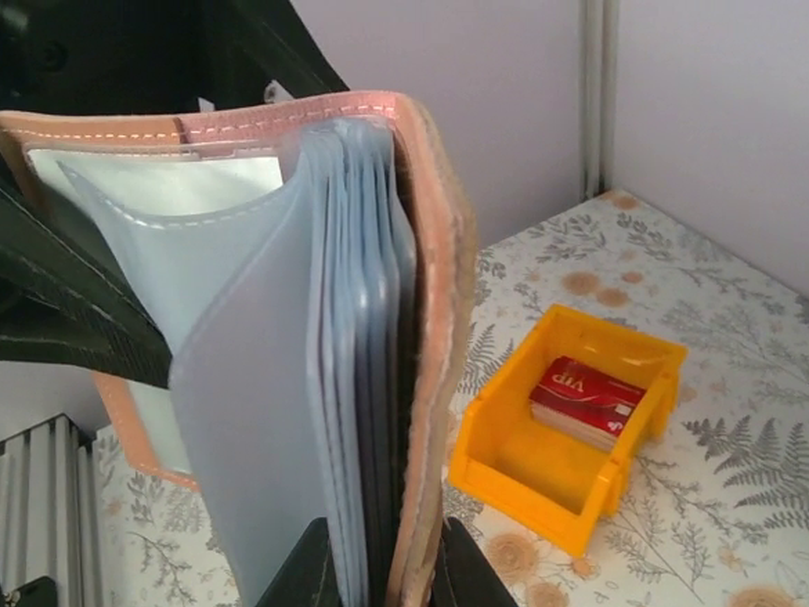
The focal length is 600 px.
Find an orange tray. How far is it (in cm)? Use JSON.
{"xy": [544, 456], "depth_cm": 51.3}
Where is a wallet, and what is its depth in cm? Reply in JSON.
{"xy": [340, 383], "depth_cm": 6.5}
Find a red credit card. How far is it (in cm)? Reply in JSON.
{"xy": [580, 393], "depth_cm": 51.3}
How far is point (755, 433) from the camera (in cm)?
48.8
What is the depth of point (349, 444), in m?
0.067
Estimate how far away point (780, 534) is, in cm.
42.9
